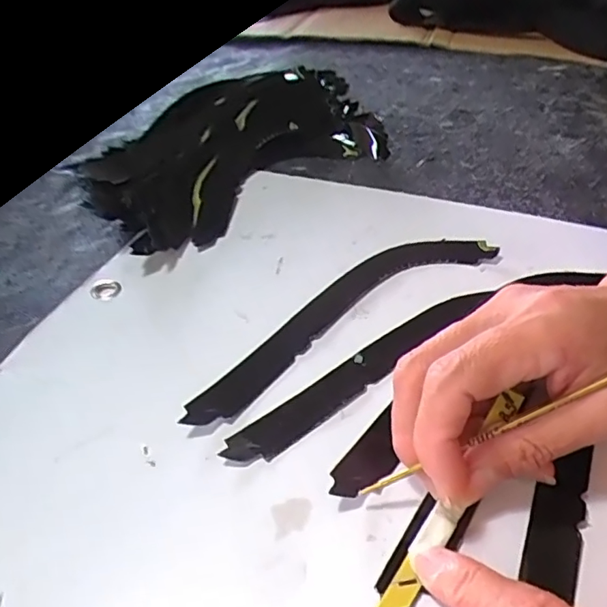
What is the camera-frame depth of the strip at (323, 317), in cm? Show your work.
Opposite edges: (179, 423), (479, 240)
Actual size across the line of sight ≈ 18.6 cm
Size in pixels = √((479 − 179)² + (423 − 240)²) = 351 px
Focal length ≈ 550 px
Depth = focal length × actual size / size in pixels = 550 × 18.6 / 351 = 29.1 cm
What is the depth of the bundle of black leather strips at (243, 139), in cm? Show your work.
Opposite edges: (89, 209), (348, 83)
Actual size across the line of sight ≈ 20.3 cm
Size in pixels = √((348 − 89)² + (209 − 83)²) = 288 px
Depth = focal length × actual size / size in pixels = 550 × 20.3 / 288 = 38.8 cm
